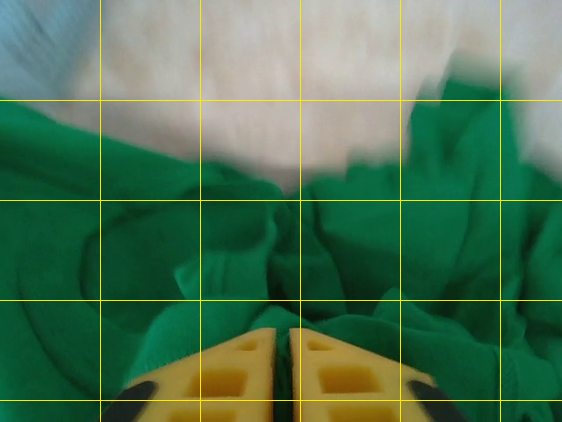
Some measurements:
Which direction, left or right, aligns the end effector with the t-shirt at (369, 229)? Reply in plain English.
It's right for the t-shirt at (369, 229).
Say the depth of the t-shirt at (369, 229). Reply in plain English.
235 mm or so.
